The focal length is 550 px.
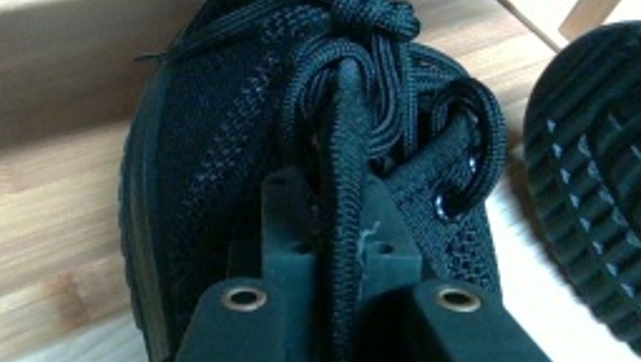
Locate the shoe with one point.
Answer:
(235, 119)

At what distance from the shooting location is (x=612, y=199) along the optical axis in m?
0.221

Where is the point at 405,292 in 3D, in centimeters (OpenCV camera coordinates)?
(1.2, 1.6, 7.7)

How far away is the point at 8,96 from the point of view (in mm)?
230

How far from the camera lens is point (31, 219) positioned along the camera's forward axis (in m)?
0.200

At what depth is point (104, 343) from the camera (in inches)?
7.16

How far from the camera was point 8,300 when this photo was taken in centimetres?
17.7

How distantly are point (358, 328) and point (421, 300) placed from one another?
0.039ft

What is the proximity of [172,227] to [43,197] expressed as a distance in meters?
0.119

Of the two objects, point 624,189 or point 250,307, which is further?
point 624,189

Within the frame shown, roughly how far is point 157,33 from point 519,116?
0.192 metres

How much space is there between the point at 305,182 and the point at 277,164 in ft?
0.046

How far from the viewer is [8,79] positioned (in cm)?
23.6

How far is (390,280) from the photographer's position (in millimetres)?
81

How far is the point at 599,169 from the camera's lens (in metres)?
0.222

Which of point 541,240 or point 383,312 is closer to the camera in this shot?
point 383,312

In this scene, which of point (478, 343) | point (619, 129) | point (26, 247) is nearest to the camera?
point (478, 343)

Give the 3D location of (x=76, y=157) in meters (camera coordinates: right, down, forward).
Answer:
(-0.103, -0.010, 0.221)
